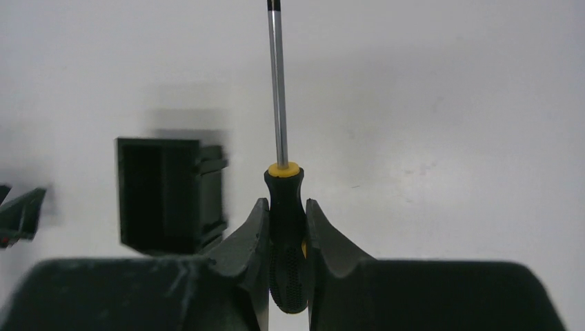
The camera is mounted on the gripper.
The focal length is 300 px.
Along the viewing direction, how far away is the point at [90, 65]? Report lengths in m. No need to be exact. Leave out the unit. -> 0.46
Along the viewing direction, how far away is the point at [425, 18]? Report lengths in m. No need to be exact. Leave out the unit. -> 0.35
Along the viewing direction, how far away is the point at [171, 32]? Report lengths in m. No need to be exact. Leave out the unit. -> 0.42
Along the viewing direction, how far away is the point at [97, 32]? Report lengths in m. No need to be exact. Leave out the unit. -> 0.45
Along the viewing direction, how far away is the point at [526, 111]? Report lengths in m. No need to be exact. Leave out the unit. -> 0.33
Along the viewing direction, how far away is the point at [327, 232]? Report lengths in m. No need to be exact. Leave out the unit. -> 0.10
